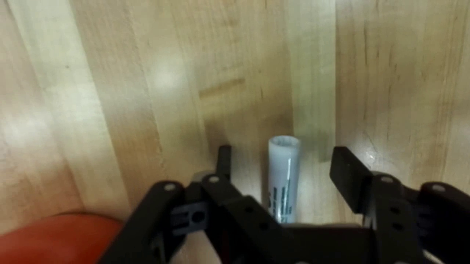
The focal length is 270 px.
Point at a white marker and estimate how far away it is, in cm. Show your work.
Location: (284, 144)
Endpoints: (268, 179), (298, 179)
Apparent size = 298 − 268 = 30 px
Real size ≈ 1.7 cm
Depth = focal length × real size / apparent size = 270 × 1.7 / 30 = 15.3 cm
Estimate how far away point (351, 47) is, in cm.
15.2
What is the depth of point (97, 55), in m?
0.14
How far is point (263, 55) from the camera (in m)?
0.15
